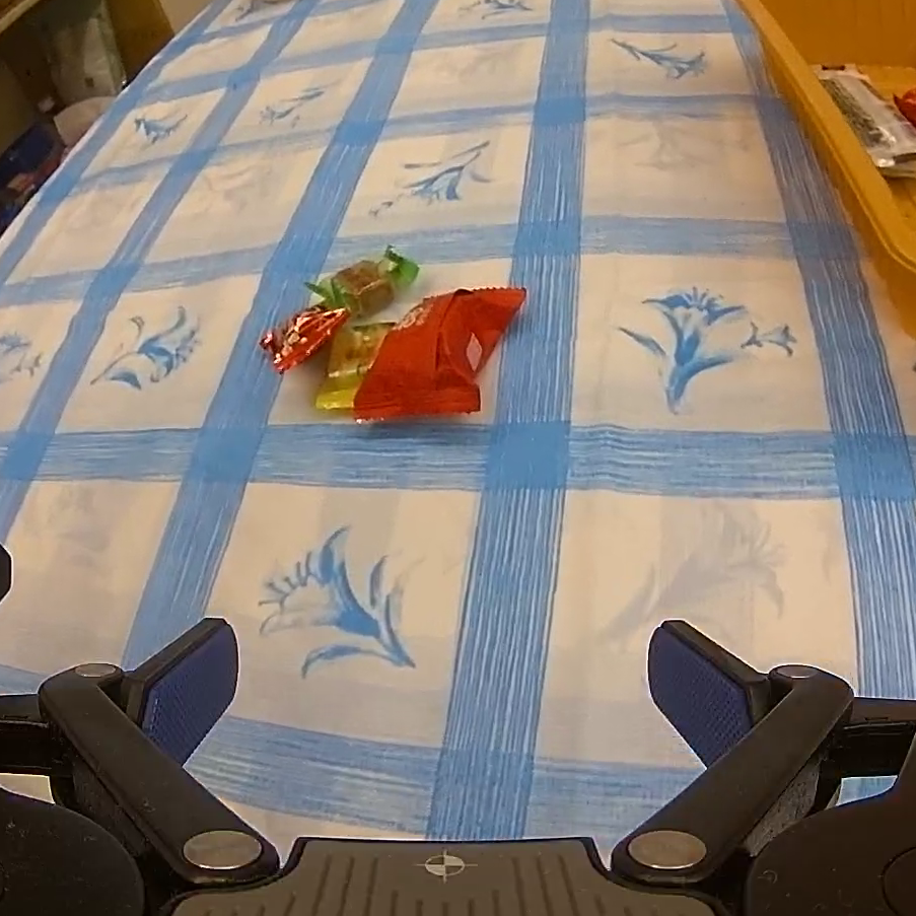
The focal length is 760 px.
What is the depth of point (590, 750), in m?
0.201
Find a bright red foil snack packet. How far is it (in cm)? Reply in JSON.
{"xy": [425, 367], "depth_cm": 26.6}
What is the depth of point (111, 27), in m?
1.127
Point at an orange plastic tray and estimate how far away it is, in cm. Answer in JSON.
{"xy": [814, 10], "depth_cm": 34.5}
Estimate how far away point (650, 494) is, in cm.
24.2
